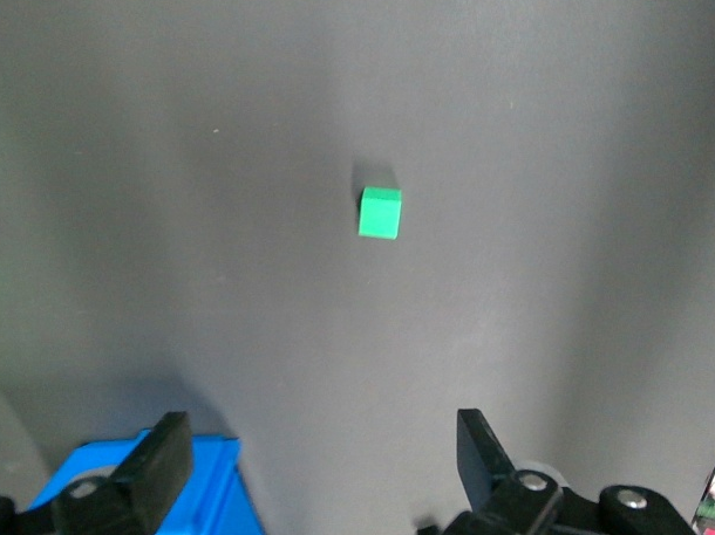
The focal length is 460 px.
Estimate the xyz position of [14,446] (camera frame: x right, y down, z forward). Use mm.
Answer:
(-495, 259, 645)

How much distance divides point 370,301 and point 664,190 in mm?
300

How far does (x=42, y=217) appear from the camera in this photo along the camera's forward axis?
1.556 ft

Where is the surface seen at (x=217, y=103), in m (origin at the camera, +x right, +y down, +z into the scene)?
(-0.127, -0.149, 0.411)

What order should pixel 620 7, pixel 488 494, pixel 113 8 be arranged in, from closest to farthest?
pixel 488 494
pixel 620 7
pixel 113 8

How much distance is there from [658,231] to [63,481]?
0.751m

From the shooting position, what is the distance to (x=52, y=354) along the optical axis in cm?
56.0

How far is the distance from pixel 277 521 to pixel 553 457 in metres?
0.415

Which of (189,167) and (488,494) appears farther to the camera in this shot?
(189,167)

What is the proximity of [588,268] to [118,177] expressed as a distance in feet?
1.582

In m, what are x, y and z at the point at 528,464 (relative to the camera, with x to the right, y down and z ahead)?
(0.222, 0.257, 0.590)

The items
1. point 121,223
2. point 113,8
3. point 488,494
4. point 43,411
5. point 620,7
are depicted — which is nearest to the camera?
point 488,494

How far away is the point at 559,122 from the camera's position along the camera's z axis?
399 mm

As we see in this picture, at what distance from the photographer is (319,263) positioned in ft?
1.574

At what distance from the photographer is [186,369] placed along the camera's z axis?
55.8 cm

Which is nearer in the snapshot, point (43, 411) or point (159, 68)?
point (159, 68)

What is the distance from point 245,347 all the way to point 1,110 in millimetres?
337

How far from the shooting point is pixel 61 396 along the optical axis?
23.34 inches

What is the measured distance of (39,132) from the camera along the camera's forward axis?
0.433 metres

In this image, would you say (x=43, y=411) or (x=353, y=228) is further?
(x=43, y=411)

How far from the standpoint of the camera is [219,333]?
529mm

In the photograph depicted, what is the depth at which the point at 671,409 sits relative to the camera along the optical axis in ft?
1.754

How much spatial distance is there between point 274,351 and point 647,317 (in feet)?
1.354
